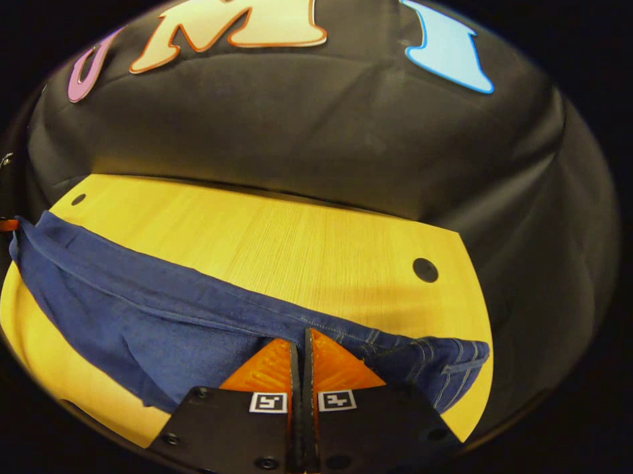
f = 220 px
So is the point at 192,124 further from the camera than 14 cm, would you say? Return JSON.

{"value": true}

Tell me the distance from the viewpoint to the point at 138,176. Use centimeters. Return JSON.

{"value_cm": 38.4}

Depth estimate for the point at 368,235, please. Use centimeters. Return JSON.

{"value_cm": 37.8}

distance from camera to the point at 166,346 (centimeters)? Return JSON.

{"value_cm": 16.1}

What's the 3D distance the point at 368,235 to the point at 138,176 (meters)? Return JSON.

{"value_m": 0.560}

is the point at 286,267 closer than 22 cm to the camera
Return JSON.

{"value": false}

